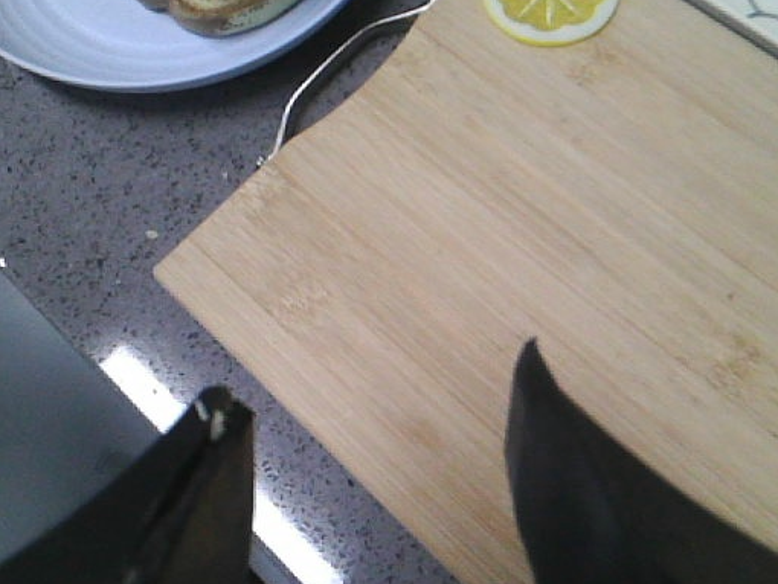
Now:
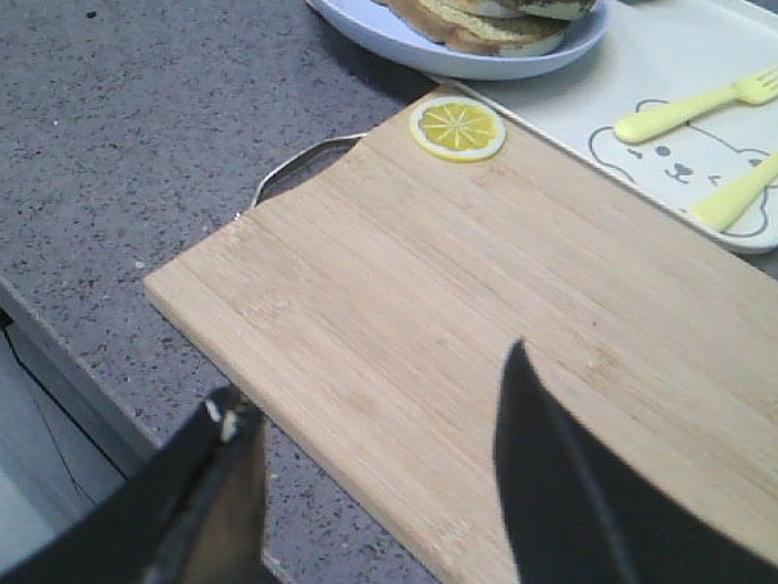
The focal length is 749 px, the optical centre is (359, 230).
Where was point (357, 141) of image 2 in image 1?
[411, 24]
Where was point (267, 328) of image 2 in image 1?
[304, 330]
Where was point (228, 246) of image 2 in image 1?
[249, 214]
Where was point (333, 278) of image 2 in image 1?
[382, 251]
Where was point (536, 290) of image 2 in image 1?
[652, 249]
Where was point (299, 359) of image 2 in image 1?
[344, 371]
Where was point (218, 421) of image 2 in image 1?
on the gripper
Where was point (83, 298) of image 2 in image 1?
[92, 284]
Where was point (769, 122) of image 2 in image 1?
out of view
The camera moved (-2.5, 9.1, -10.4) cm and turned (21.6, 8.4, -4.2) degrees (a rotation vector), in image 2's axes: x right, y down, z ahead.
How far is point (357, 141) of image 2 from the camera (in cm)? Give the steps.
Match in image 1: (411, 24)
Lens distortion: small
Without the rotation = (411, 24) rotated by (-21.6, -8.4, 4.2) degrees = (304, 312)
Disparity in y = 312 - 141 = 171 px
Pixels from centre = 312 - 230 = 82 px
Depth = (focal length × move down - pixels from centre × move ahead) / disparity = (749 × 9.1 - 82 × (-10.4)) / 171 = (6815.9 - (-852.8)) / 171 = 7668.7 / 171 = 44.8 cm
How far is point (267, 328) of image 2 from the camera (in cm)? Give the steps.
Match in image 1: (304, 330)
Lens distortion: small
Without the rotation = (304, 330) rotated by (-21.6, -8.4, 4.2) degrees = (155, 646)
Disparity in y = 646 - 328 = 318 px
Pixels from centre = 646 - 230 = 416 px
Depth = (focal length × move down - pixels from centre × move ahead) / disparity = (749 × 9.1 - 416 × (-10.4)) / 318 = (6815.9 - (-4326.4)) / 318 = 11142.3 / 318 = 35.0 cm
